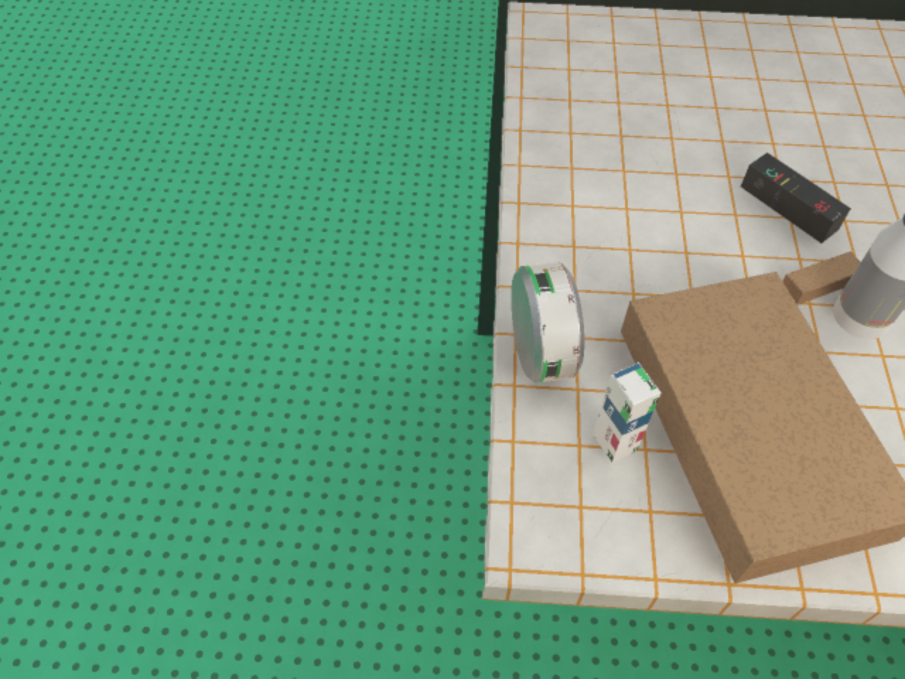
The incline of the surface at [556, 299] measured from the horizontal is 15°.
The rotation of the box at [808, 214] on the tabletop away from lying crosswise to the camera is 50°.
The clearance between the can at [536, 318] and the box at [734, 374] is 5 cm.
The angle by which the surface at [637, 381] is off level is 0°.
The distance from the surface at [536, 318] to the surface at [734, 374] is 15 cm.
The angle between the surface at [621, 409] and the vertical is 0°.
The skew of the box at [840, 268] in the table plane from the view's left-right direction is 23°.
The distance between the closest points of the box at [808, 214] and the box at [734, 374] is 9 cm.
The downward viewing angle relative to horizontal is 55°.
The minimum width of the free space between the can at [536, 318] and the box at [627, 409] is 3 cm.
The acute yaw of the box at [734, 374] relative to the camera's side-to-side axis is 76°.
